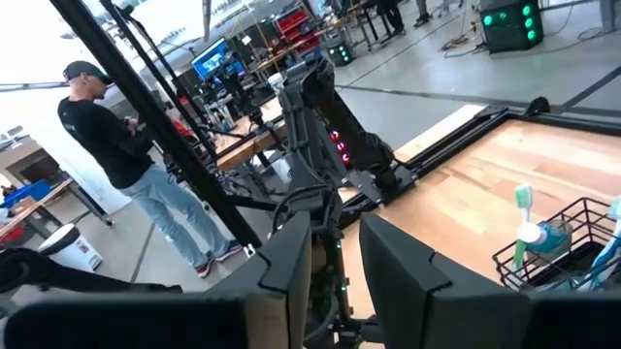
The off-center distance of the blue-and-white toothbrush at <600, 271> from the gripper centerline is 32.8cm right.
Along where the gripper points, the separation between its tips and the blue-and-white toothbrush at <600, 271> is 20.5cm.
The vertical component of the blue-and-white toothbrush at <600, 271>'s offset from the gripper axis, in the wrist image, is 18.2cm down.
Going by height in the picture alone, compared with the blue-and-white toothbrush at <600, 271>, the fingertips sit higher.
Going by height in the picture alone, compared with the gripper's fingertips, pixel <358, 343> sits lower.
